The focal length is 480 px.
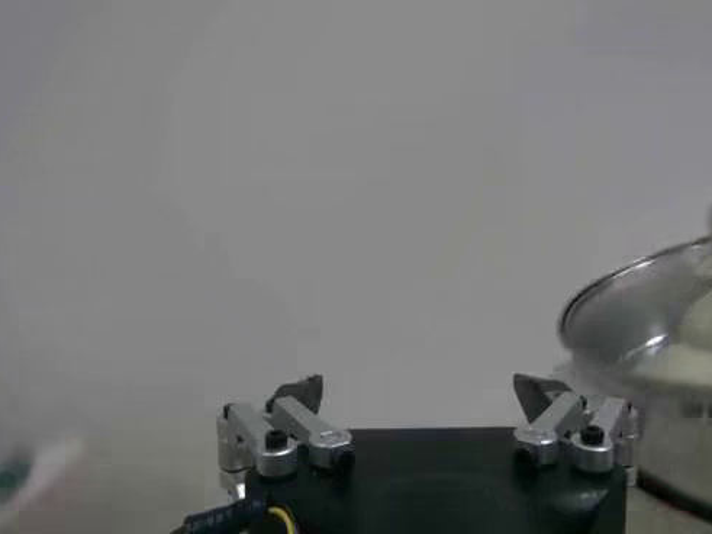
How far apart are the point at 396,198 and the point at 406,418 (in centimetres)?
29.5

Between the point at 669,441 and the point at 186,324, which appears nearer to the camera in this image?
the point at 669,441

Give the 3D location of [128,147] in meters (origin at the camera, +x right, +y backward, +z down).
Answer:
(-0.278, -0.608, -0.147)

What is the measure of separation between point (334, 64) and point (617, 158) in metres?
0.381

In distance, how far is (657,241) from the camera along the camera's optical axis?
60.8cm

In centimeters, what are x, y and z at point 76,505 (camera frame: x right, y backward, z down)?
(-37.3, -66.1, 31.9)

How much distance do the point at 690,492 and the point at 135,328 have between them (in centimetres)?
61.0

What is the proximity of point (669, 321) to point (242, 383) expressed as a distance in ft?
1.636

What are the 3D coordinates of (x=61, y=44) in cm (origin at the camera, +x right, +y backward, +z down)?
(-35.0, -59.6, -26.5)

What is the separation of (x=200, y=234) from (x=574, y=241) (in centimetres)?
48.4

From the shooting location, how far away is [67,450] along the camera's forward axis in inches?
20.85

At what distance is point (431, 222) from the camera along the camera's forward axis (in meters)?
0.608

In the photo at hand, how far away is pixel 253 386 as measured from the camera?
0.639 m

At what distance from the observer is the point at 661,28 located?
57.4cm

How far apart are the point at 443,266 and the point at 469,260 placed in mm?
35

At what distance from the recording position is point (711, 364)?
273 mm

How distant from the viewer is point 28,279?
0.629 metres

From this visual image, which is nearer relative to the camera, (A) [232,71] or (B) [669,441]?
(B) [669,441]

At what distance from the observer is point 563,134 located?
591mm

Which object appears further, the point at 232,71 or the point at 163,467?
the point at 163,467

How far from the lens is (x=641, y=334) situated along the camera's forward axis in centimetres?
37.1
